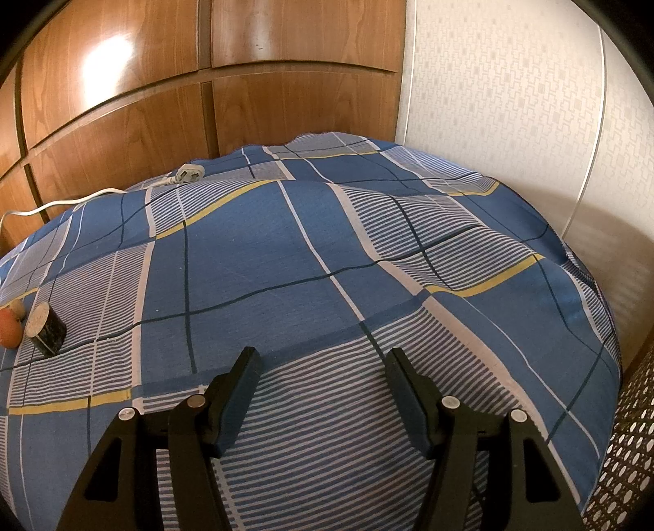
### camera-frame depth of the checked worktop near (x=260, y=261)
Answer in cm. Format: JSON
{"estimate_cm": 16.9}

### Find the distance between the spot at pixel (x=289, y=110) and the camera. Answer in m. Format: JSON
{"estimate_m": 0.359}

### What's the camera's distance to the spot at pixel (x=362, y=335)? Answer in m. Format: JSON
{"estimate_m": 0.128}

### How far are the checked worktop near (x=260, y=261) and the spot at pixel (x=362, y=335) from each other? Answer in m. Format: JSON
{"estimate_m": 0.086}

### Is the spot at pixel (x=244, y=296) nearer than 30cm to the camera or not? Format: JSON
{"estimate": true}

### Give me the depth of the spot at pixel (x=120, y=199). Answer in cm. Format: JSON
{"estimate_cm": 20.8}

